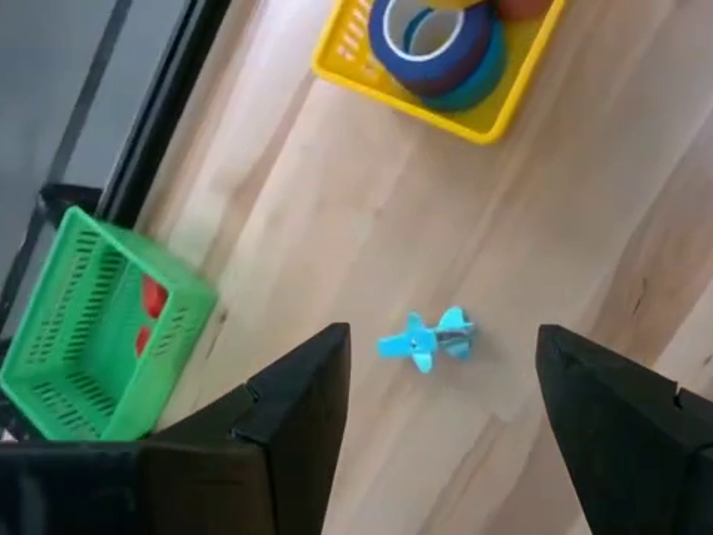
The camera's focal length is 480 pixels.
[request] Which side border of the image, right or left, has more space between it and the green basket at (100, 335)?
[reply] right
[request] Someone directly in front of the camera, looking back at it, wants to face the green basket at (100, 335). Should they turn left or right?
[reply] right
